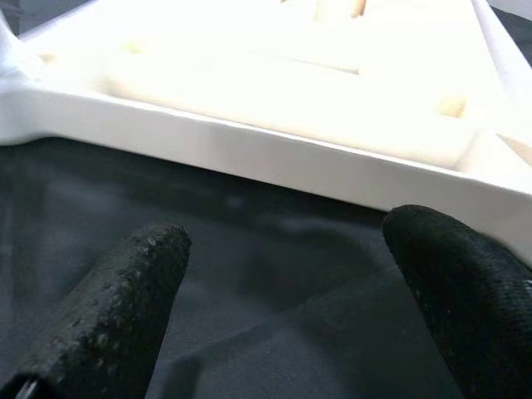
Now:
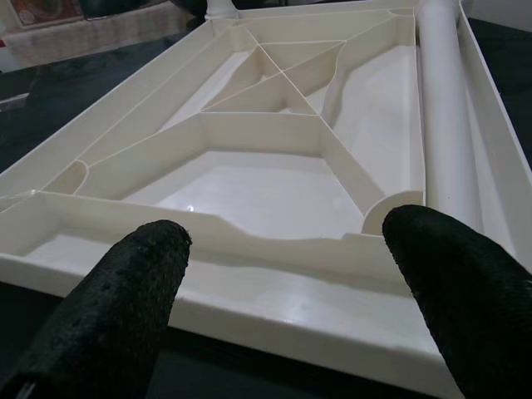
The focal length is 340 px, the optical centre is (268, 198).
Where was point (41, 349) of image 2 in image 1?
on the gripper
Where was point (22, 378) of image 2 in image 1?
on the gripper
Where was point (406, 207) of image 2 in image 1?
on the gripper
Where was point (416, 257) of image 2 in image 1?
on the gripper
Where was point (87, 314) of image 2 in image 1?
on the gripper
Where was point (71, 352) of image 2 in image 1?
on the gripper
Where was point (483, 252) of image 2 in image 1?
on the gripper
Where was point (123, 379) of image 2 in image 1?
on the gripper
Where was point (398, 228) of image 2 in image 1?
on the gripper
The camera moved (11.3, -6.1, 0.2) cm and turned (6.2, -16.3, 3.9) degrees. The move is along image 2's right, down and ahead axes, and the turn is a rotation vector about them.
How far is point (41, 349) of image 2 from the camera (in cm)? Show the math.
Match in image 1: it moves with the camera, so can't triangulate
Depth by eye ≈ 5.4 cm
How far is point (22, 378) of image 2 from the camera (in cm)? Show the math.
Match in image 1: it moves with the camera, so can't triangulate
Depth by eye ≈ 5.0 cm
